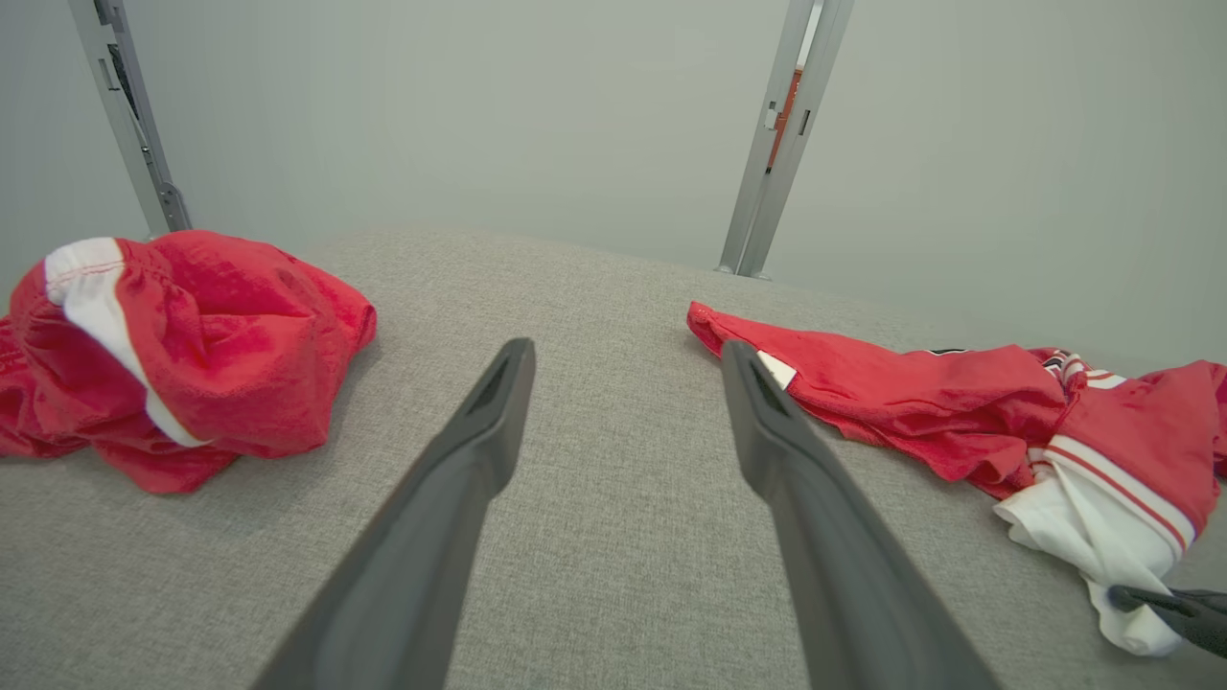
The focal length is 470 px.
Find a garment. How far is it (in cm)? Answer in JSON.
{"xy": [180, 338], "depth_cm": 17.3}
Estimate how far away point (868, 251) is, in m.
0.77
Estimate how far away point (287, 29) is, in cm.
67.8
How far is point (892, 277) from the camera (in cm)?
78.6
